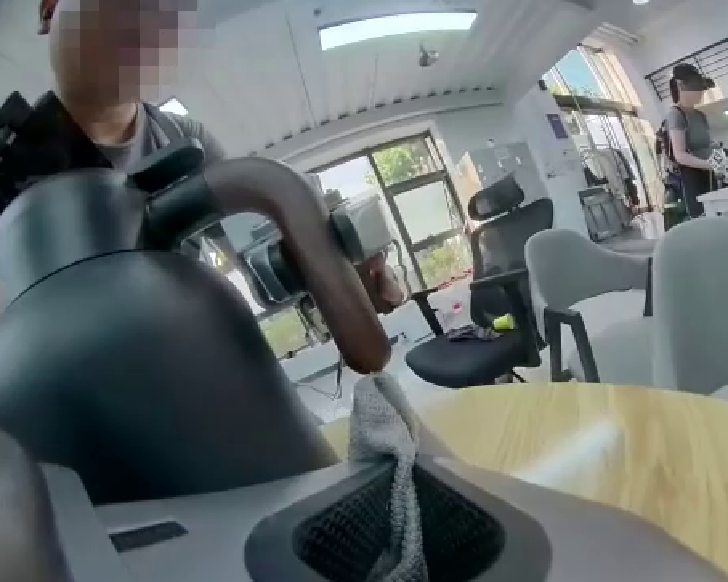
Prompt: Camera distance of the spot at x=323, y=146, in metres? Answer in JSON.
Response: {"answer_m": 2.966}

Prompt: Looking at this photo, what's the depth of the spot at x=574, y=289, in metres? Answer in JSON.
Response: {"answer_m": 0.666}

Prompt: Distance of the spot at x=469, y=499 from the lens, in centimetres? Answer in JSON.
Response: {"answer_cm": 5.8}

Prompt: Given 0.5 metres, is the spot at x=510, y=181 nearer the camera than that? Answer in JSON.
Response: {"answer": false}

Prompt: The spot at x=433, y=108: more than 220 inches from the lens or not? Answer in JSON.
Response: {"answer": false}

